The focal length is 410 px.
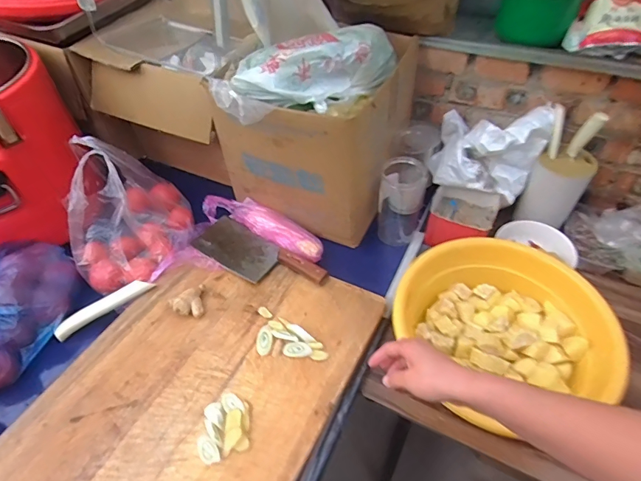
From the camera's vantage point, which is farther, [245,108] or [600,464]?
[245,108]

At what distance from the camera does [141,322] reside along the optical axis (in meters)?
0.78

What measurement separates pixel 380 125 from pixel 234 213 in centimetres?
37.0

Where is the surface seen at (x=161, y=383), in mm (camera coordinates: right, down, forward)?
(-269, 241, 701)

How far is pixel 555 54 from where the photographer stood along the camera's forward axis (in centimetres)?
78.3

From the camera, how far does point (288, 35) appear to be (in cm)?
77.4

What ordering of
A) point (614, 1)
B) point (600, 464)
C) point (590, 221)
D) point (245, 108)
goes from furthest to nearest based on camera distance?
1. point (590, 221)
2. point (614, 1)
3. point (245, 108)
4. point (600, 464)

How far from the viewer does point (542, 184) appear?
86.1cm

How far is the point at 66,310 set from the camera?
2.612 feet

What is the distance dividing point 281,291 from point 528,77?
25.23 inches

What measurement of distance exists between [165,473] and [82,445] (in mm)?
145

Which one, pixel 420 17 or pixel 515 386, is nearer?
pixel 515 386

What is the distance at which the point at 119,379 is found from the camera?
2.325 ft

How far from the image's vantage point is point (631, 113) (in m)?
0.79

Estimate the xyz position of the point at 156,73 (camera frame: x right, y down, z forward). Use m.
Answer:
(-0.333, -0.340, 0.842)

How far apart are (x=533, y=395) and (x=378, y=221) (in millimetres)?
546

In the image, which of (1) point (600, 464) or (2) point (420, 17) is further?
(2) point (420, 17)

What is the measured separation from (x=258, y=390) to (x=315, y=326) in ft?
0.50

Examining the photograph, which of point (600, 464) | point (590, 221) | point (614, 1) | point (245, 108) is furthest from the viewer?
point (590, 221)

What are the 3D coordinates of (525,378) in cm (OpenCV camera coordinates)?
(33.3, 22.3, 67.3)

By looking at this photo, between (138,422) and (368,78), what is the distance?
27.26 inches

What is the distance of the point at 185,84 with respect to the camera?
840mm

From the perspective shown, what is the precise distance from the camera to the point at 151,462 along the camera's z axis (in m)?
0.62
